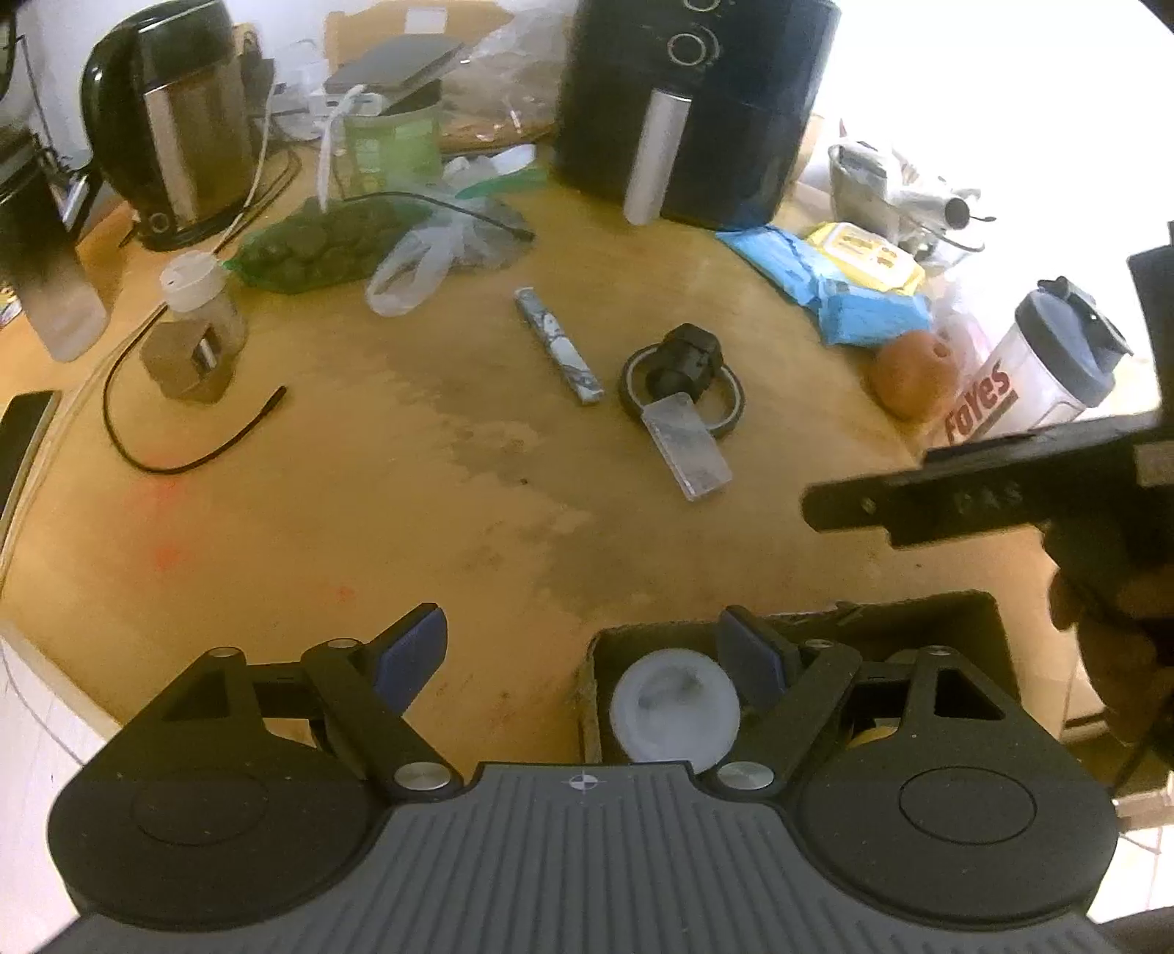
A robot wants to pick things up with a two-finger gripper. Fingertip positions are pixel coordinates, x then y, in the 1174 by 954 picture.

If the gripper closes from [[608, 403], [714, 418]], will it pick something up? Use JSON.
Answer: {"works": true}

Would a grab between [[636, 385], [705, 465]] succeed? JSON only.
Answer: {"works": false, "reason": "slips"}

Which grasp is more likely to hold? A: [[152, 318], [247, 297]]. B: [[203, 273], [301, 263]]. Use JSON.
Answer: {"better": "A", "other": "slips"}

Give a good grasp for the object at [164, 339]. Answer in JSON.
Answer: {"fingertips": [[134, 346], [238, 286]]}

